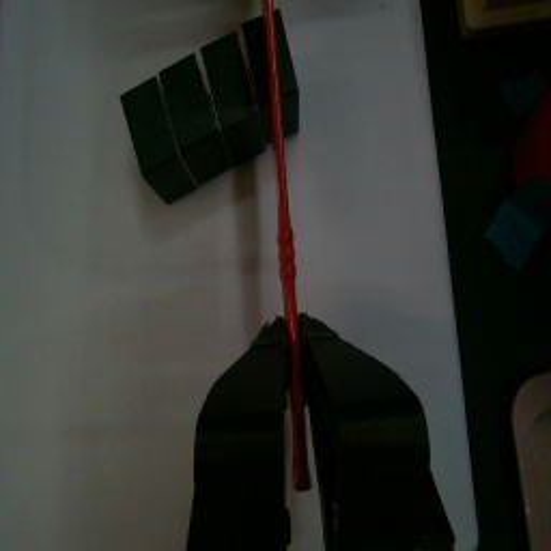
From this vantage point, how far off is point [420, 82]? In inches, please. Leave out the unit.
8.3
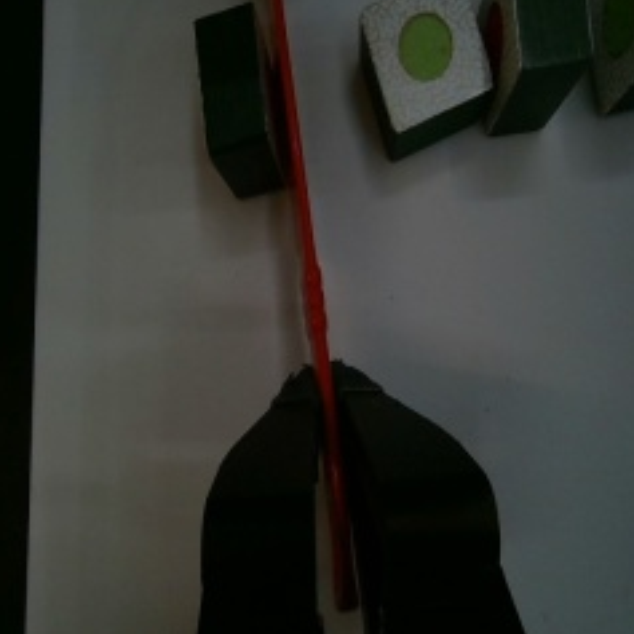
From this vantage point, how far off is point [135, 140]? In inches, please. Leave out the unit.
6.6
